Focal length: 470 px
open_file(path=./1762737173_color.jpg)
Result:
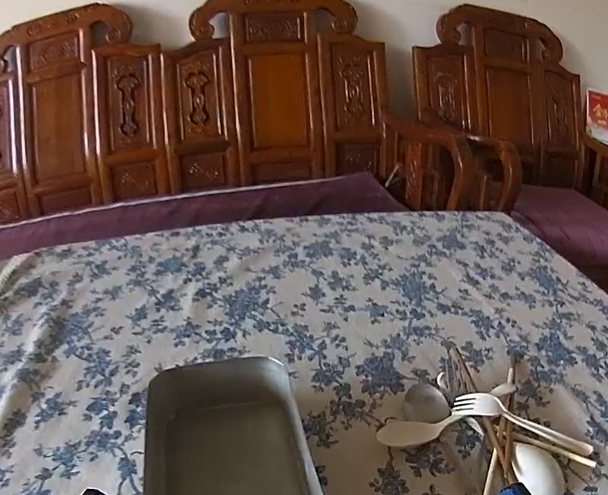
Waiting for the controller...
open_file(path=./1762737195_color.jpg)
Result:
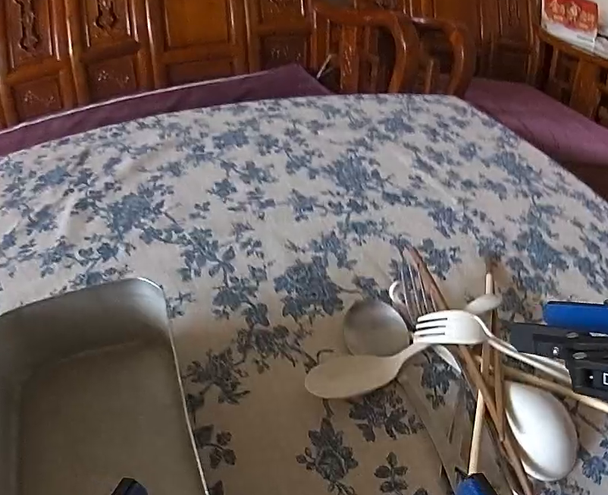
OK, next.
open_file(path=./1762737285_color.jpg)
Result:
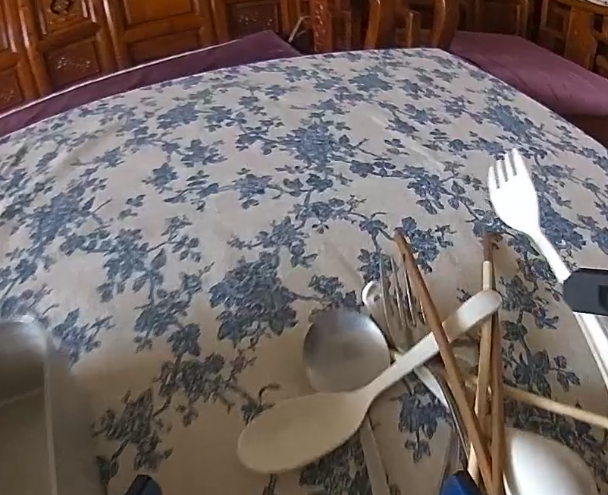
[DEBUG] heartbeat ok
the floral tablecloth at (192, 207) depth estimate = 13.6 inches
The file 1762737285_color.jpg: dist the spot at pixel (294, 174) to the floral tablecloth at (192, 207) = 3.3 inches
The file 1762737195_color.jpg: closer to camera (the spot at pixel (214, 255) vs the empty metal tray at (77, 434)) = The empty metal tray at (77, 434)
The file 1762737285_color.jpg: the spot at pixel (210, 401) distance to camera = 8.5 inches
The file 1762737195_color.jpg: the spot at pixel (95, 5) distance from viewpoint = 42.7 inches
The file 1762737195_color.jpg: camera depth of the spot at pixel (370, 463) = 9.0 inches
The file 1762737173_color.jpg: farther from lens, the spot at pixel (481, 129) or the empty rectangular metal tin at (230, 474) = The spot at pixel (481, 129)
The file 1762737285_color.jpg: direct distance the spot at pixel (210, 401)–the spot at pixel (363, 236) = 6.0 inches
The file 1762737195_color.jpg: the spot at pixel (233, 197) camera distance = 18.1 inches
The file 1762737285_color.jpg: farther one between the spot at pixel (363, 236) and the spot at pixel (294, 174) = The spot at pixel (294, 174)
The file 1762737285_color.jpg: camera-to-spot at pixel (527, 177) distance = 8.0 inches
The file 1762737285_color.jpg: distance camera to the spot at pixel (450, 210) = 13.1 inches
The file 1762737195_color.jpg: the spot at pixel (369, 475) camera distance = 8.8 inches
